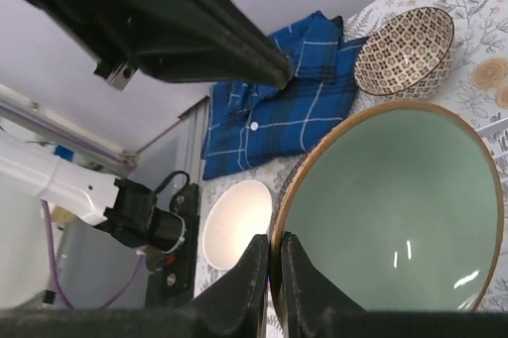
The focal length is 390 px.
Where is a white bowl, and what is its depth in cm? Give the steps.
Location: (241, 213)
Edge pixels: (204, 254), (267, 190)
Apparent size = sqrt((267 - 204)^2 + (254 - 190)^2) = 90 px
Actual size ≈ 11.4 cm
Depth = focal length * actual size / apparent size = 390 * 11.4 / 90 = 49.4 cm
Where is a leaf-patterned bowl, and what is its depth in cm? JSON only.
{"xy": [404, 61], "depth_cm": 47.8}
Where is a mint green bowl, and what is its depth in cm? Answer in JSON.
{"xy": [391, 205], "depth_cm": 18.6}
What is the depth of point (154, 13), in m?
0.17
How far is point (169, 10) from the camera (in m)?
0.17
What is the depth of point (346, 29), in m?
0.61
